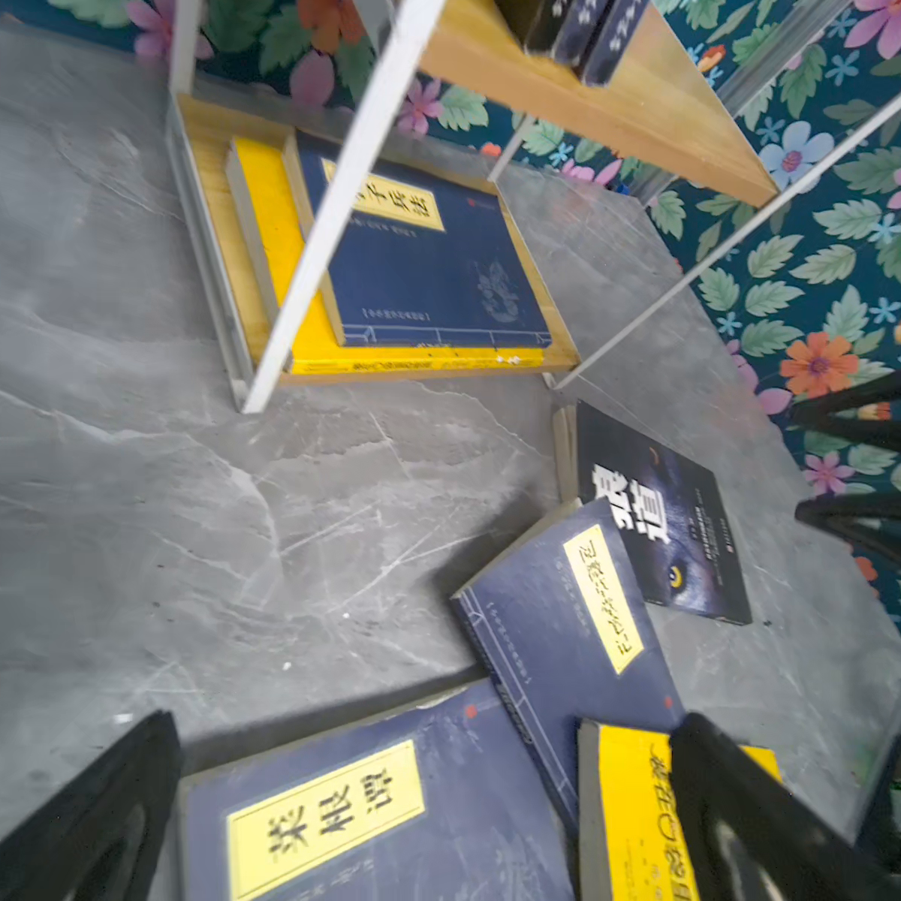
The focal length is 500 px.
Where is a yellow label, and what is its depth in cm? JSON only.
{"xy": [294, 830], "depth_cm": 20.7}
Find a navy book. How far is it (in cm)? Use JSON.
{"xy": [555, 611], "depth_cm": 32.1}
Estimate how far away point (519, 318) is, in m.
0.384
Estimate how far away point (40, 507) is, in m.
0.223
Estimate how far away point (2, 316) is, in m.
0.249
